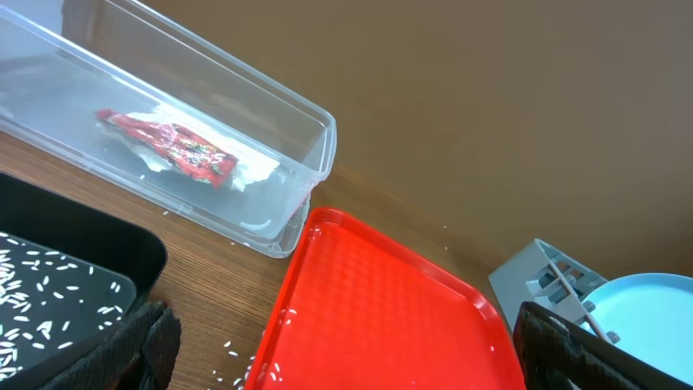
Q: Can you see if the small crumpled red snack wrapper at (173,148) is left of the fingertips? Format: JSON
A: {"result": true}
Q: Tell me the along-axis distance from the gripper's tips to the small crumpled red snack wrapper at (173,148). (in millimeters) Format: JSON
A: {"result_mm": 238}
